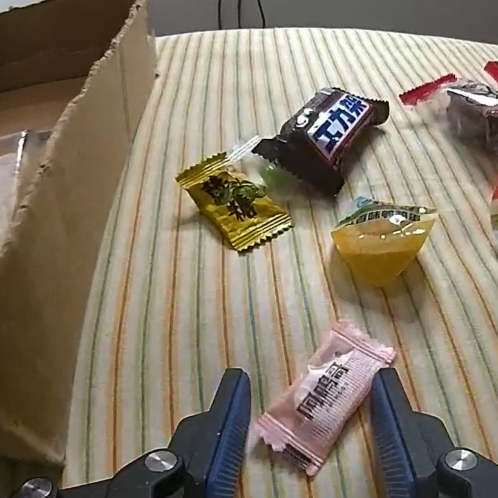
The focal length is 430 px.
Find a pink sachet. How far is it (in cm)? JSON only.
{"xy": [302, 424], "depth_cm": 11.8}
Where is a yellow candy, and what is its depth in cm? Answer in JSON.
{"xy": [382, 237], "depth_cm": 14.8}
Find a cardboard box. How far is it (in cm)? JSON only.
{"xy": [63, 63], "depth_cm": 23.3}
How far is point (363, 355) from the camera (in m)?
0.131
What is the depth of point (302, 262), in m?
0.159
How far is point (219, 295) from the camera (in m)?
0.147
